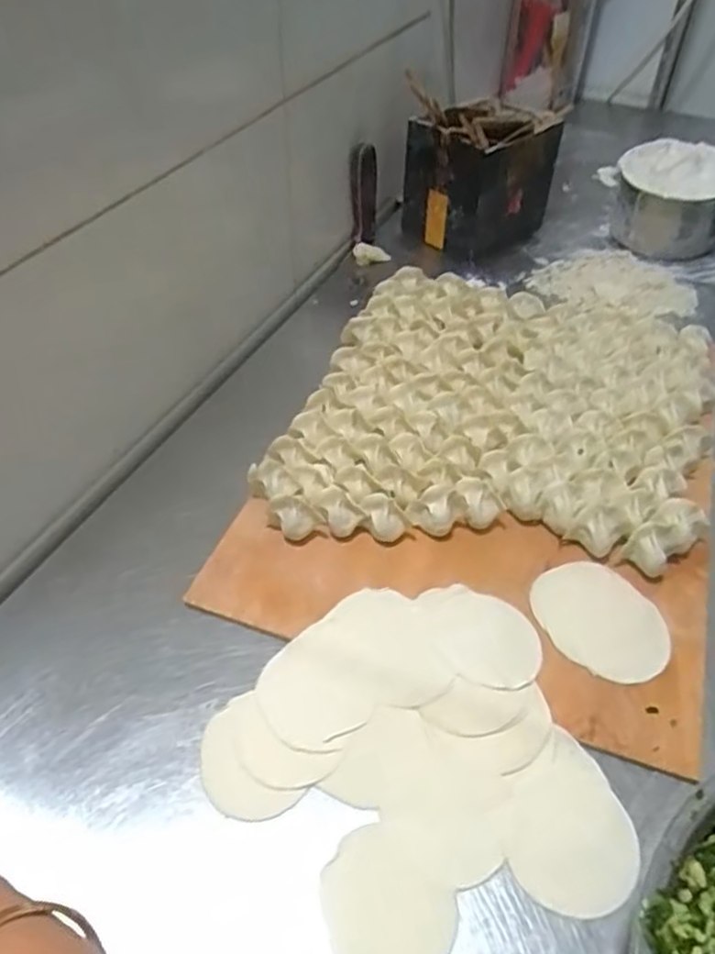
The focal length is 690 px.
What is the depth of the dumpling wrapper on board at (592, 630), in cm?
49.2
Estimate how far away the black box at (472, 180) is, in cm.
84.2
